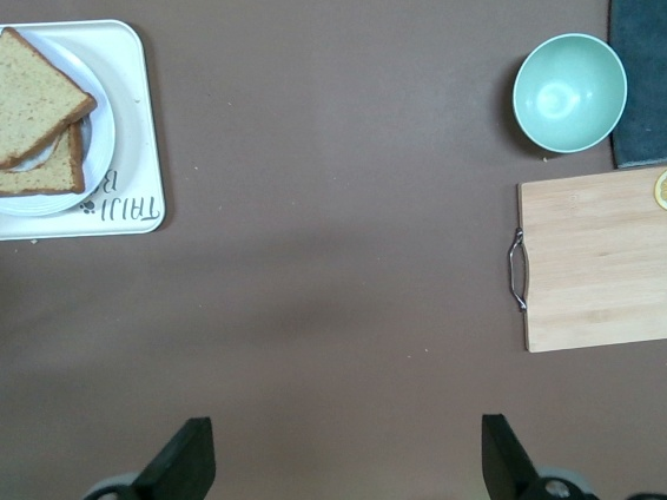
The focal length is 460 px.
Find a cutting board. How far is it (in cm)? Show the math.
Position in the image: (614, 261)
Opposite edges: (630, 170), (646, 340)
Apparent size = √((646 − 630)² + (340 − 170)²) = 171 px
Actual size ≈ 23.6 cm
Depth = focal length × actual size / apparent size = 460 × 23.6 / 171 = 63.5 cm
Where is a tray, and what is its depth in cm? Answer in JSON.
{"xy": [126, 204], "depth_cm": 60.6}
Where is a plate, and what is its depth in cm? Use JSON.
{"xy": [98, 127], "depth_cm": 58.7}
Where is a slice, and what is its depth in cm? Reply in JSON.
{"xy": [40, 100], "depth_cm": 54.3}
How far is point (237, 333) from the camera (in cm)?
63.9
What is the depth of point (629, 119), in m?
0.58
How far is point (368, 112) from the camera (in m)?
0.58
